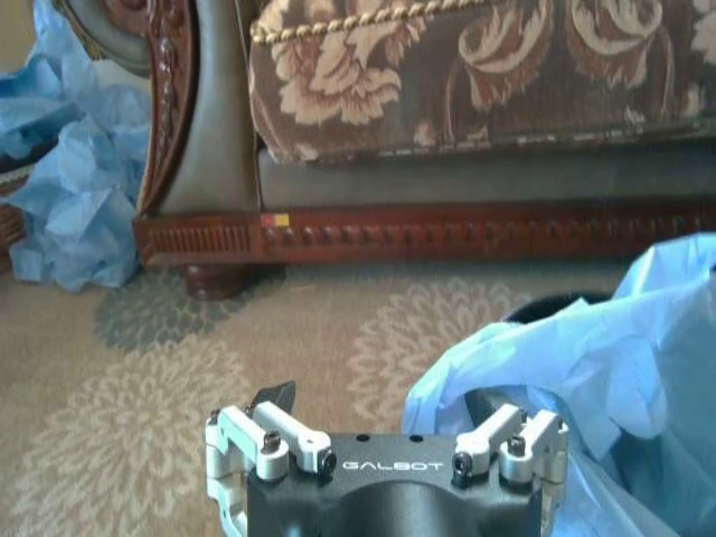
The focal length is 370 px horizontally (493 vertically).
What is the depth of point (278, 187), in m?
0.705
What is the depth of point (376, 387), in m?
0.604
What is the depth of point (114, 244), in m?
0.846
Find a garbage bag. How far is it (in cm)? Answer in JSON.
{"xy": [75, 200], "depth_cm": 80.8}
